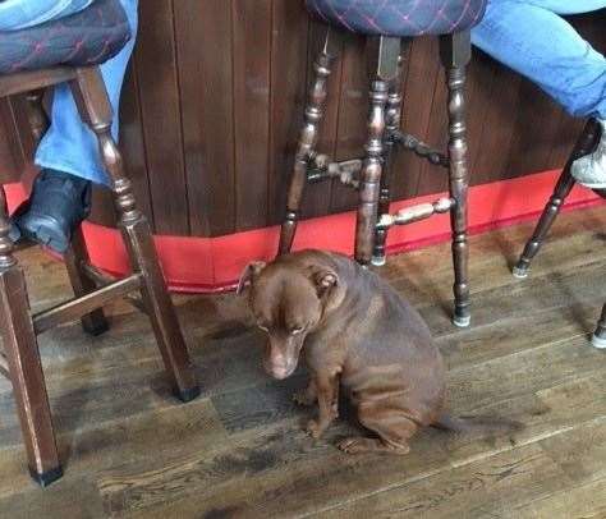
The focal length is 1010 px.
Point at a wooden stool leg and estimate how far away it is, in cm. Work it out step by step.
Pixel: (137, 237)
Edge pixels: (83, 70), (188, 400)
Apparent size = sqrt((188 - 83)**2 + (400 - 70)**2) = 346 px
True size ~ 67.6 cm
Distance from the camera = focal length * true size / apparent size = 1010 * 67.6 / 346 = 197.3 cm
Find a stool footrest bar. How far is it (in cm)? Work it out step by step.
Pixel: (85, 303)
Edge pixels: (33, 326), (139, 279)
Apparent size = sqrt((139 - 33)**2 + (326 - 279)**2) = 116 px
True size ~ 22.4 cm
Distance from the camera = focal length * true size / apparent size = 1010 * 22.4 / 116 = 195.0 cm
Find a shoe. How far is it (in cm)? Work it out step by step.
Pixel: (54, 209)
Edge pixels: (32, 240), (77, 177)
Apparent size = sqrt((77 - 32)**2 + (240 - 177)**2) = 77 px
True size ~ 14.8 cm
Distance from the camera = focal length * true size / apparent size = 1010 * 14.8 / 77 = 194.1 cm
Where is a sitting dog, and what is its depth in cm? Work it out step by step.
Pixel: (350, 345)
Edge pixels: (251, 263), (466, 430)
Apparent size = sqrt((466 - 251)**2 + (430 - 263)**2) = 272 px
True size ~ 53.6 cm
Distance from the camera = focal length * true size / apparent size = 1010 * 53.6 / 272 = 199.0 cm
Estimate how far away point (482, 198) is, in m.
2.794
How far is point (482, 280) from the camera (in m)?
2.651
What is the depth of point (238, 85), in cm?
220.9
